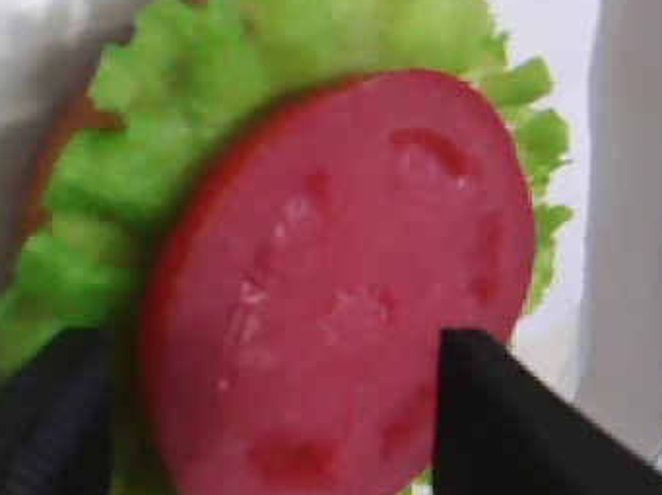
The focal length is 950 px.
Where in the image can you see a frilly lettuce leaf? Don't guess: give n/a if it isn't shown.
(175, 86)
How far must you still advance to be level with the red tomato slice located at (329, 301)? Don't guess: give n/a if it isn't shown.
30 mm
